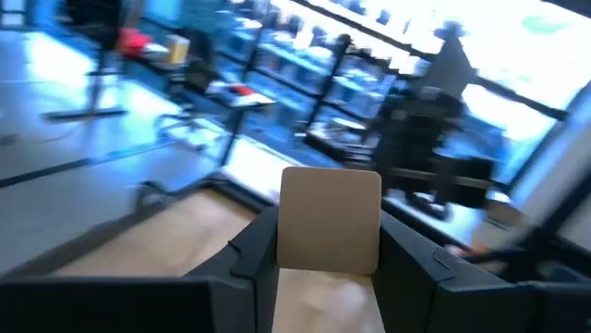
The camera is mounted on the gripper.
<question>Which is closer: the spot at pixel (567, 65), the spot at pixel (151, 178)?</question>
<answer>spot at pixel (151, 178)</answer>
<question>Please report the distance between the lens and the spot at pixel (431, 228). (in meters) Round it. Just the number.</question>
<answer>1.1</answer>
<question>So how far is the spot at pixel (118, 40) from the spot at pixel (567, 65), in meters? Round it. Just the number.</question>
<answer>4.0</answer>
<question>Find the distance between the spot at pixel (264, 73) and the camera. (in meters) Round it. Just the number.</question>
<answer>3.6</answer>
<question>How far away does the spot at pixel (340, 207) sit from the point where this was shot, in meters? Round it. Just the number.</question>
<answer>0.1</answer>
